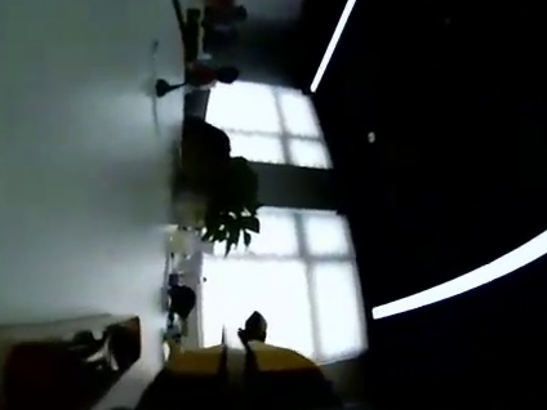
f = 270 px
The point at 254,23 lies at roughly 12.3 feet from the camera.
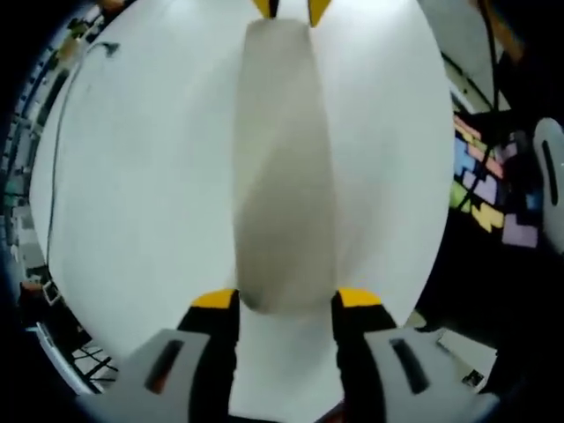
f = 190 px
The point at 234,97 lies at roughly 0.4 feet from the camera.
